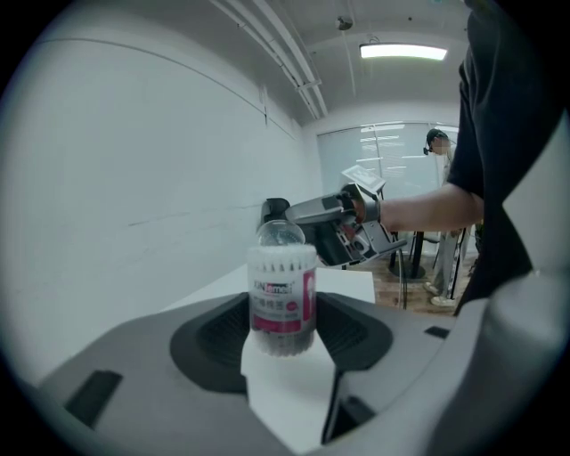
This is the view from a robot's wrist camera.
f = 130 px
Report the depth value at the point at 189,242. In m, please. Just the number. 0.66
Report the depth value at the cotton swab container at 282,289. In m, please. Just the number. 0.08
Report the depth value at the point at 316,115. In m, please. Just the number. 2.08
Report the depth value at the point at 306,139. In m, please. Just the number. 2.39
